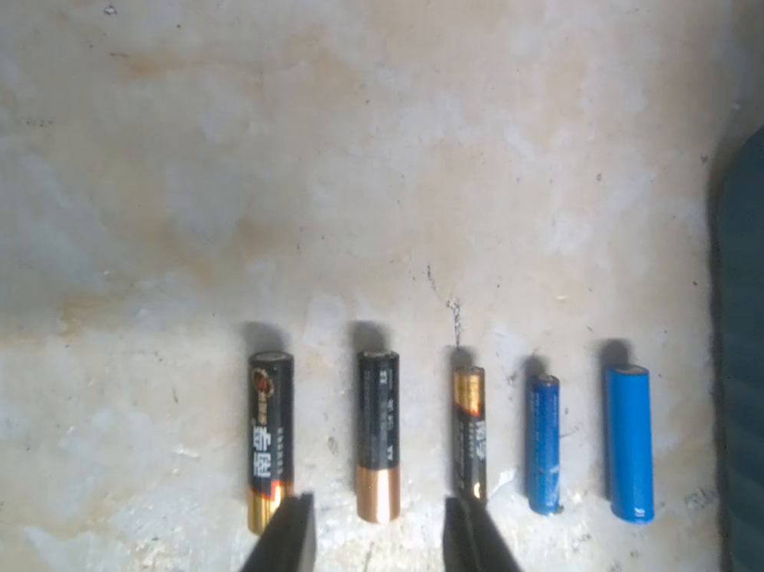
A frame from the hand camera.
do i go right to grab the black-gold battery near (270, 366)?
Nope

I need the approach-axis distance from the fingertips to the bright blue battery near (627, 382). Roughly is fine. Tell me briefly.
71 mm in the pointing direction.

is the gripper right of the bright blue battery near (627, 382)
Nope

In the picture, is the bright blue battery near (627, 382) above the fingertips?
Yep.

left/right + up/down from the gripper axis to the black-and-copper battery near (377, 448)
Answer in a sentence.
Move the gripper 5 mm to the left and 39 mm down.

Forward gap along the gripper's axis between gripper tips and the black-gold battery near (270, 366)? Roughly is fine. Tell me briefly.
55 mm or so.

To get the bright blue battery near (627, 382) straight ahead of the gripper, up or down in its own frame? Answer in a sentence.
For pointing at the bright blue battery near (627, 382), the required vertical shift in the gripper's own frame is down.

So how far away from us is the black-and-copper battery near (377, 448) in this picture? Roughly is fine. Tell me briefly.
Estimated at 157 mm.

